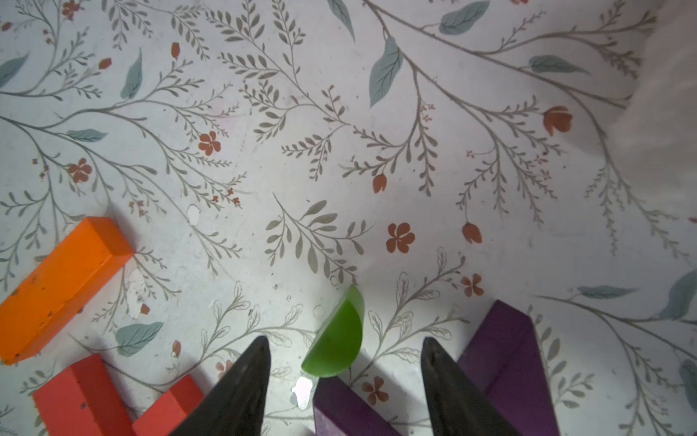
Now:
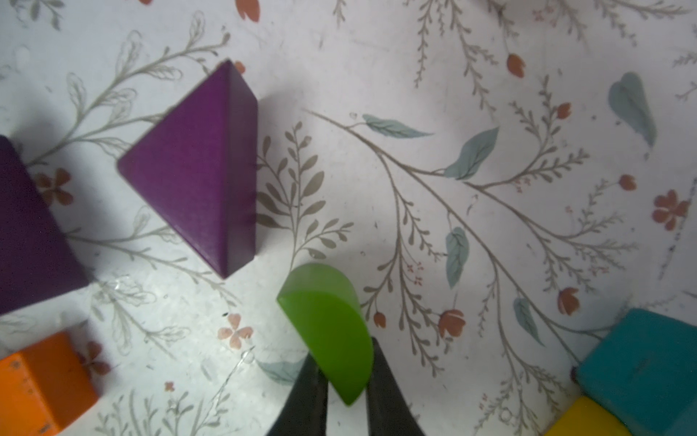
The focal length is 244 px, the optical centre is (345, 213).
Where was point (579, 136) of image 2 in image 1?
out of view
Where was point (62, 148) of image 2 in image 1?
[374, 362]
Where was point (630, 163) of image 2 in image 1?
out of view
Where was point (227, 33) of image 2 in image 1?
[462, 256]
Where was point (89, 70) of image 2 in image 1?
[380, 305]
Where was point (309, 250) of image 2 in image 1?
[564, 401]
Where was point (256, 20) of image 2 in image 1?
[480, 241]
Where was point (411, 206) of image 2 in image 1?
[638, 350]
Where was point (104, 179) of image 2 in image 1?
[404, 377]
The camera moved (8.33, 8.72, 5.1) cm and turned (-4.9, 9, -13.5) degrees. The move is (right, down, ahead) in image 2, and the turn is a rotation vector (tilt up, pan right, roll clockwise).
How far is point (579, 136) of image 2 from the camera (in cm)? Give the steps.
Match in image 1: out of view, so can't triangulate
Depth by eye ≈ 10.6 cm
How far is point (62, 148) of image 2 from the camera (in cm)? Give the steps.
Match in image 1: (374, 362)
Lens distortion: small, but non-square pixels can throw off triangulation
Depth by eye ≈ 9.1 cm
